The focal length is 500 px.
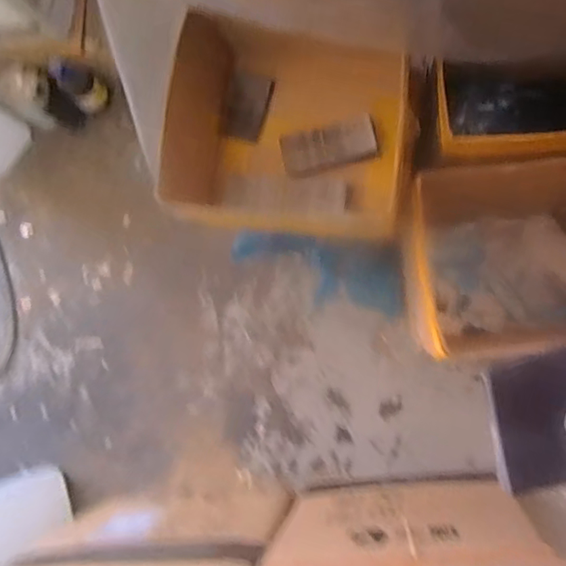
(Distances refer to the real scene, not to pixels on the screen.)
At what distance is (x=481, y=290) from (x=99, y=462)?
3.173ft

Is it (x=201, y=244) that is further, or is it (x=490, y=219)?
(x=201, y=244)

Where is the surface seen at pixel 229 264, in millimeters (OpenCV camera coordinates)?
(-124, -56, 1316)

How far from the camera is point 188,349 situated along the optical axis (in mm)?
1303

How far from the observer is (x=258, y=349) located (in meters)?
1.257

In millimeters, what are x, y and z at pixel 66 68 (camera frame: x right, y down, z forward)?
(-532, -547, 1305)

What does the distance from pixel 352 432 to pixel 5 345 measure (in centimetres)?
90.5

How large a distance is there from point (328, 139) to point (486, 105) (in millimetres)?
411

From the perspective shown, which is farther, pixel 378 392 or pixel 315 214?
pixel 378 392

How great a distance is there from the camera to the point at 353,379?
1233 millimetres

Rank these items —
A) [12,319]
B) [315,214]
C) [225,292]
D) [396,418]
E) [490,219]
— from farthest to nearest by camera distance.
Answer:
[12,319] → [225,292] → [396,418] → [490,219] → [315,214]

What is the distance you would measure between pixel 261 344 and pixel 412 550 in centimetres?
59.4

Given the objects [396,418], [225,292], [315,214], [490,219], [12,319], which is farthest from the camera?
[12,319]

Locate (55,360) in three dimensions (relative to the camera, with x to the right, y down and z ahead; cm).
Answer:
(-54.9, 17.8, 141.0)

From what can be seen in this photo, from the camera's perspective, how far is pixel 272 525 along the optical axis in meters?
1.153

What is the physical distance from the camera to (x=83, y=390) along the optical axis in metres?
1.386

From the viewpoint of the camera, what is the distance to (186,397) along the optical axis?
1.276 meters

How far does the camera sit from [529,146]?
0.672 meters

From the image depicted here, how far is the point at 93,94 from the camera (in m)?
1.366

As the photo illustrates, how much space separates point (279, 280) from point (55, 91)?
0.744 m

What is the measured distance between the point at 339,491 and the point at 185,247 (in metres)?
0.683

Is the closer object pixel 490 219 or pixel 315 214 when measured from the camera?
pixel 315 214

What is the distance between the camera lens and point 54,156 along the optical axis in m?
1.390
